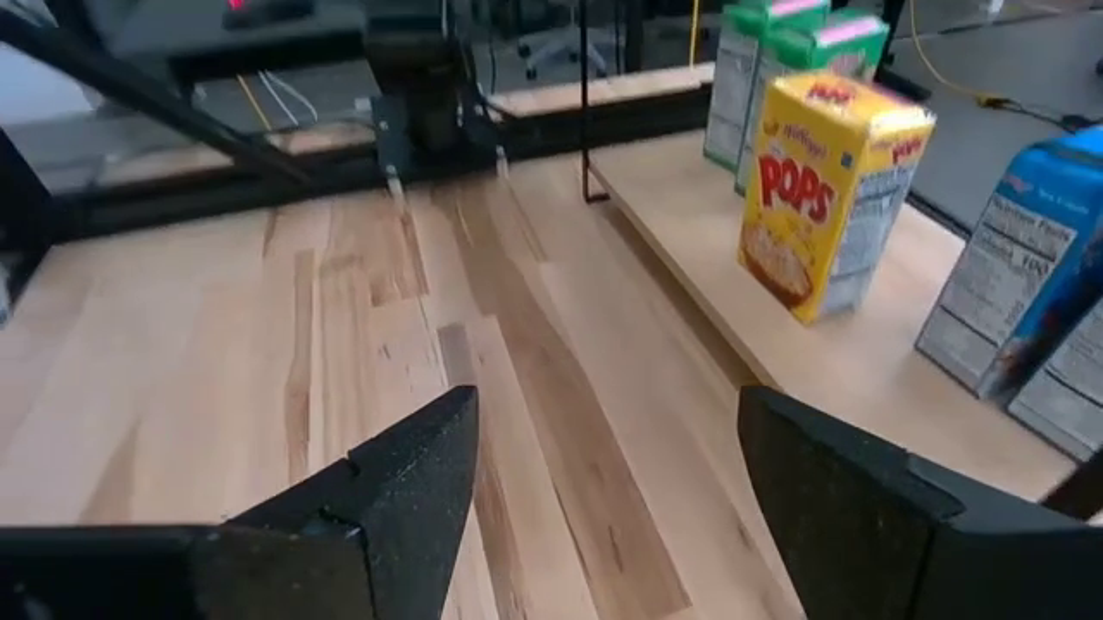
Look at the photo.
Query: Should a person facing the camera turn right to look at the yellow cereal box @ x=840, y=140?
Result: No
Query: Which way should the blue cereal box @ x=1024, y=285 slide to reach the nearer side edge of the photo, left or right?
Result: Right
